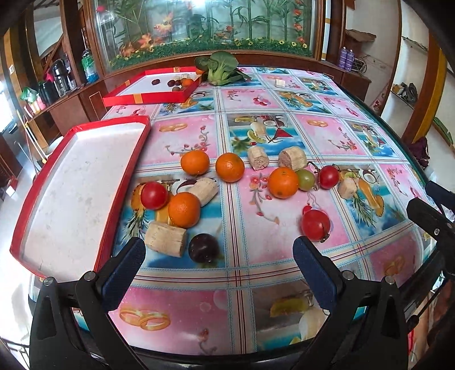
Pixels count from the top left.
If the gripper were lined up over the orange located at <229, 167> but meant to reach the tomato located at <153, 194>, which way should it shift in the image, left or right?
left
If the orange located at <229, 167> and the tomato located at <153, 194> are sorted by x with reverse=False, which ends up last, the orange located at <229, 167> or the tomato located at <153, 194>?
the orange
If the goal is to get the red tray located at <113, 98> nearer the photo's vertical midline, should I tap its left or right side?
left
